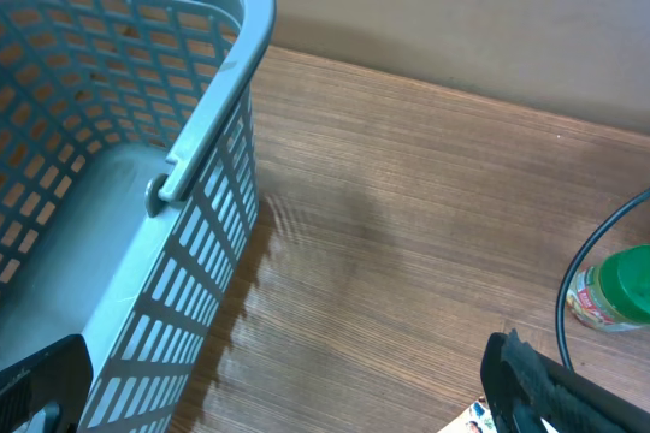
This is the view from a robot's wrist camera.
Operator: left or right of the gripper, the bottle located at x=620, y=290? Use a full sentence.
Robot: Aligning the TCP with the bottle located at x=620, y=290 requires a shift to the right.
Operator: Would moving the gripper 8 centimetres in its pointing direction leave it still before the bottle located at x=620, y=290?
Robot: Yes
